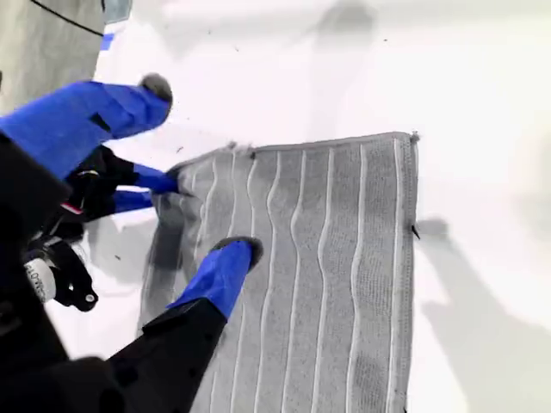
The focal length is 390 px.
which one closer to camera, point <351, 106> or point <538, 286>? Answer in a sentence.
Point <538, 286> is closer.
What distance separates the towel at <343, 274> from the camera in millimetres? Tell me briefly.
Estimated at 254 mm.
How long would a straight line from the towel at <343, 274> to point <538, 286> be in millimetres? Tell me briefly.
approx 106 mm
